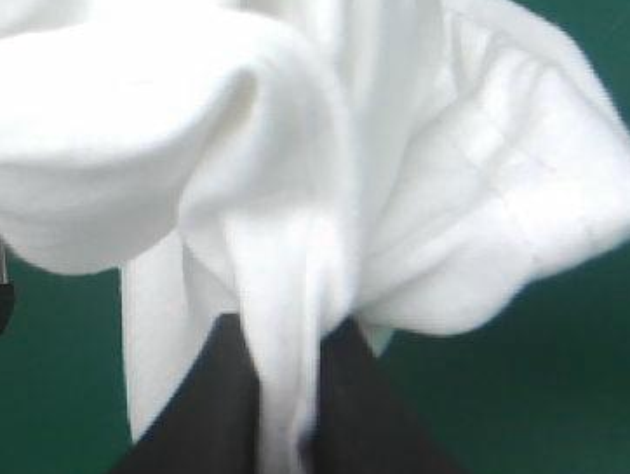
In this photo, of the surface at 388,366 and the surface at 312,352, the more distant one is the surface at 388,366.
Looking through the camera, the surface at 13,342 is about 0.367 m away.
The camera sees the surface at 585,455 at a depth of 0.224 m.
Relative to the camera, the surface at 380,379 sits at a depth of 0.101 m.
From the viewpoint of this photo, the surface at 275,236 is 0.099 m away.
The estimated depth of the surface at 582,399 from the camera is 0.224 m.
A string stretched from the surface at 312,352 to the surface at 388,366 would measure 0.163 m.
